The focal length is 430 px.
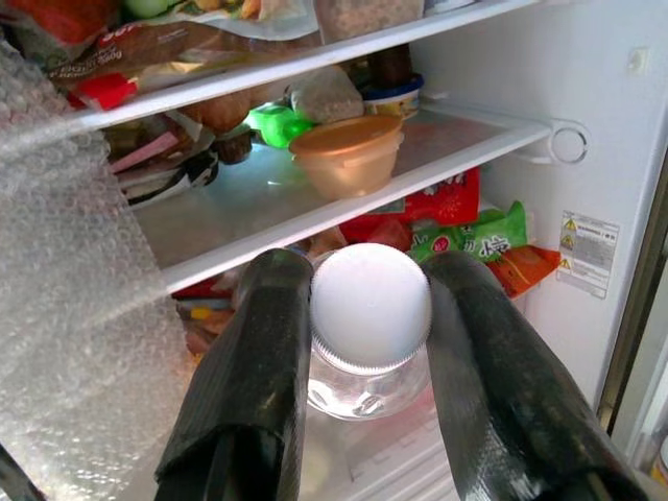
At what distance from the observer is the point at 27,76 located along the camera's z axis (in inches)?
10.38

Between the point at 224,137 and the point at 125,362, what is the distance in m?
0.392

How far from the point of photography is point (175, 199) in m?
0.567

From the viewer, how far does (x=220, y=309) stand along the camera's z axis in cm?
53.7

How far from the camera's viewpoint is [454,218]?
540 millimetres

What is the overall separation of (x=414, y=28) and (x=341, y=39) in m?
0.066

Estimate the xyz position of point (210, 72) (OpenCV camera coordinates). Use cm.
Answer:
(-9.7, -13.1, 31.2)

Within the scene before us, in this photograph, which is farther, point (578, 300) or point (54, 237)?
point (578, 300)

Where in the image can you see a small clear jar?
[367, 324]

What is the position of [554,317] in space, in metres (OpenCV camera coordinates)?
(0.334, 0.107, 0.657)

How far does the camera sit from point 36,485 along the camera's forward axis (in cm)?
24.5

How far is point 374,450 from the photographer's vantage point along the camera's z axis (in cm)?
68.1

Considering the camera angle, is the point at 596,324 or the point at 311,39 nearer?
the point at 311,39

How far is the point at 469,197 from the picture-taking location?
21.42 inches

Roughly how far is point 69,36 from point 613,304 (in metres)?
0.655

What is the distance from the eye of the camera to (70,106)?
28.2 cm

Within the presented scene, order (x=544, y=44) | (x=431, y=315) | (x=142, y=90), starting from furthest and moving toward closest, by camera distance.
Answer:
(x=544, y=44)
(x=142, y=90)
(x=431, y=315)

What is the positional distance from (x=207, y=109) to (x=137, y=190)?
0.461ft
